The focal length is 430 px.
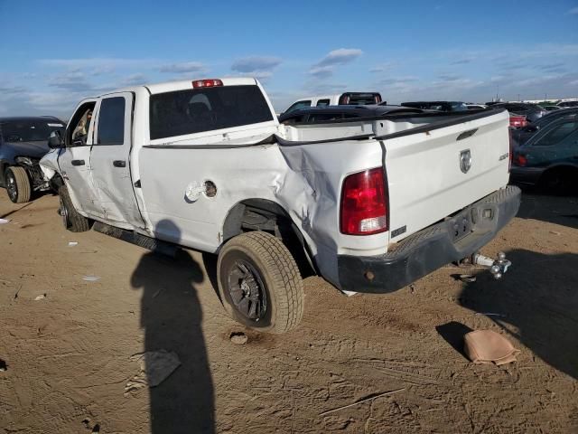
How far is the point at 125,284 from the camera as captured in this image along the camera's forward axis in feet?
15.1

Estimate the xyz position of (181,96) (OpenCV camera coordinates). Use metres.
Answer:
(-1.14, -1.28, 4.55)

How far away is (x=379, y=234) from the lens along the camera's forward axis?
8.68ft

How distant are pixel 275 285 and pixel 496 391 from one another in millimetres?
1579

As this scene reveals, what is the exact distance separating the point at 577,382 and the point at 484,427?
2.54 ft

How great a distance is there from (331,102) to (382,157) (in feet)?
36.4

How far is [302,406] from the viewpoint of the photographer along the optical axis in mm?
2641

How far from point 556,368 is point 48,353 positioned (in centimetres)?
369

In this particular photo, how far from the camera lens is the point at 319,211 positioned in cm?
276

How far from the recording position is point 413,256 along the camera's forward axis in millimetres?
2691

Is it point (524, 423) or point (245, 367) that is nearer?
point (524, 423)

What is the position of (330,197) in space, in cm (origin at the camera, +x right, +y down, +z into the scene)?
(26, -12, 266)

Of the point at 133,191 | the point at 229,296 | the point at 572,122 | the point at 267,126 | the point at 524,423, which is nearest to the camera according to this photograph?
the point at 524,423

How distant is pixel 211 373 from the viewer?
9.81ft

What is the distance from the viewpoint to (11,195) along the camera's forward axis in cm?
935

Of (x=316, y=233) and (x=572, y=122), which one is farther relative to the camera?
(x=572, y=122)

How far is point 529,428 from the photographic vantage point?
7.70 feet

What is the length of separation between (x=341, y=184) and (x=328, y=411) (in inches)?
53.9

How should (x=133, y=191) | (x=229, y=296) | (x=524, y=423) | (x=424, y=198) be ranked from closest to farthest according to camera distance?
1. (x=524, y=423)
2. (x=424, y=198)
3. (x=229, y=296)
4. (x=133, y=191)

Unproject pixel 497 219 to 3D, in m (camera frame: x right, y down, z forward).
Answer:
(1.71, 0.02, 3.51)

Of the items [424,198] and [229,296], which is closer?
[424,198]

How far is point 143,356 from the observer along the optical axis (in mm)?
3230

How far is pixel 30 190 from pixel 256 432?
28.7ft
